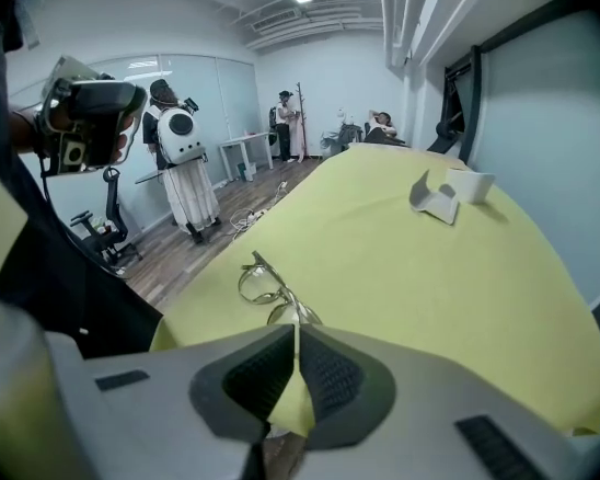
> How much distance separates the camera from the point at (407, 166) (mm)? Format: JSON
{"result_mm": 569}
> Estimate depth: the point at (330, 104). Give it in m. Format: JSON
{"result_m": 2.673}
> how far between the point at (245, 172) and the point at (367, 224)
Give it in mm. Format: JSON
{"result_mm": 2933}
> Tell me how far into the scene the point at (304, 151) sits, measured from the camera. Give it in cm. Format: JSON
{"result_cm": 346.5}
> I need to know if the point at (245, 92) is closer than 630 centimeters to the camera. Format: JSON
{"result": true}
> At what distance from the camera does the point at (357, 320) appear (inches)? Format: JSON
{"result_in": 6.1}
